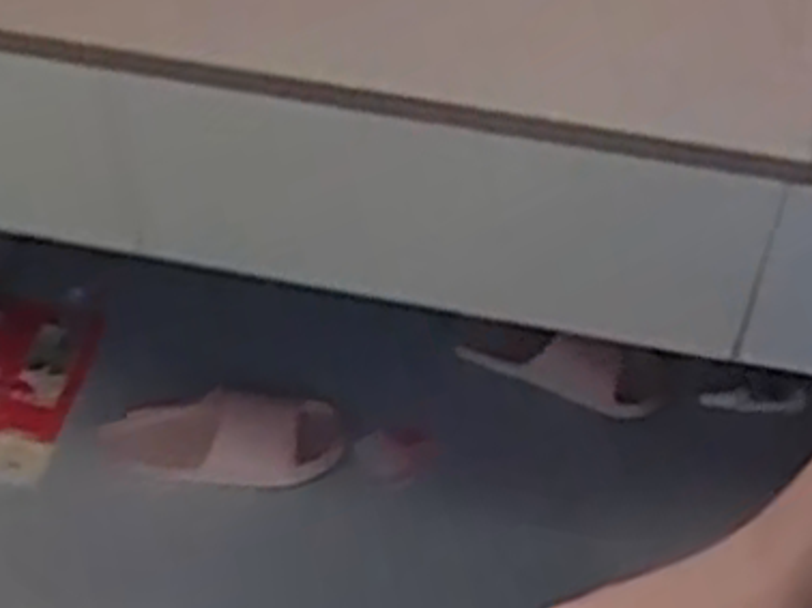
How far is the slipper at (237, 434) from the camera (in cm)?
154.2
